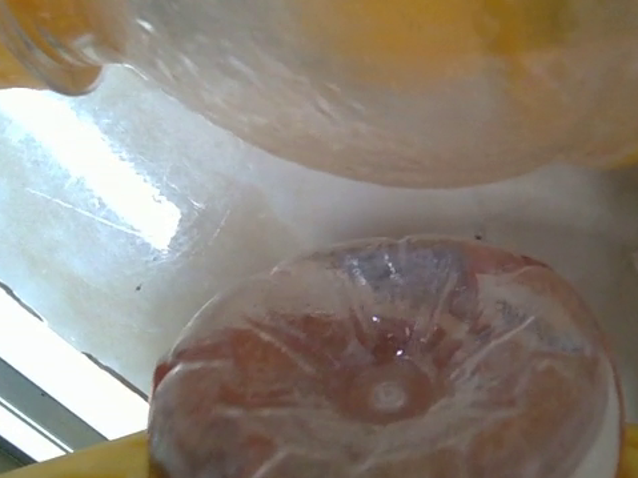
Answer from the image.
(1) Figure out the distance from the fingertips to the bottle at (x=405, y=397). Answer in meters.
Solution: Around 0.033 m.
